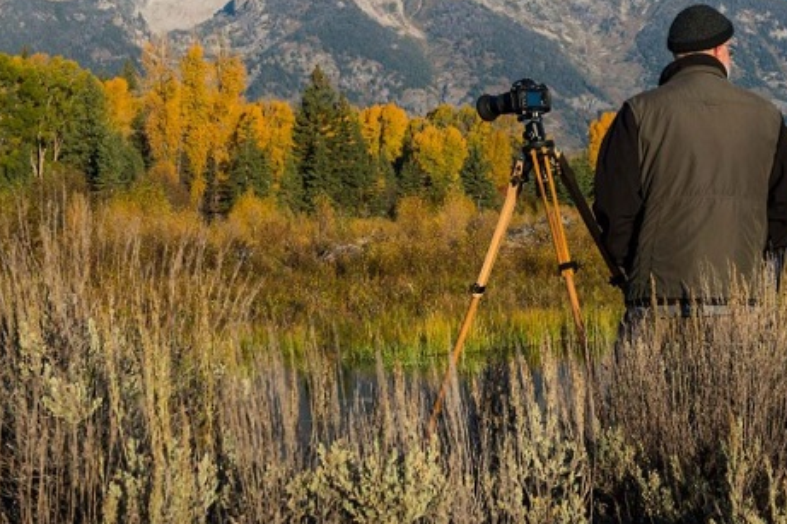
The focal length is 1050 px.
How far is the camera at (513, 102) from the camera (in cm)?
476.2
